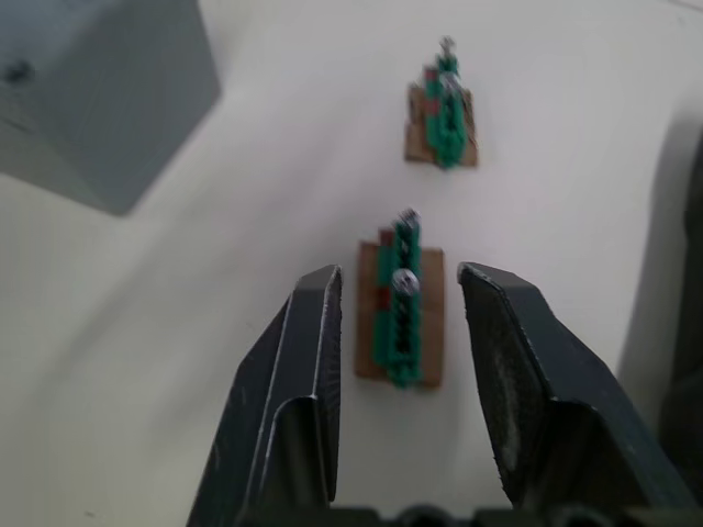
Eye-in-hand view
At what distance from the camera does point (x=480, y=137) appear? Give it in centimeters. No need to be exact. 16 cm
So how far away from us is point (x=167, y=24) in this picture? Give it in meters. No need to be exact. 0.13 m
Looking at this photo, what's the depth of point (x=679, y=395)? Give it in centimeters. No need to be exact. 11 cm
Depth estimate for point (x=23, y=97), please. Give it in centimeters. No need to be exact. 10 cm
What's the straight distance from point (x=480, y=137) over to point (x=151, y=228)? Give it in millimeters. 121 mm
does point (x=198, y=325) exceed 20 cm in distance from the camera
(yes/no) no
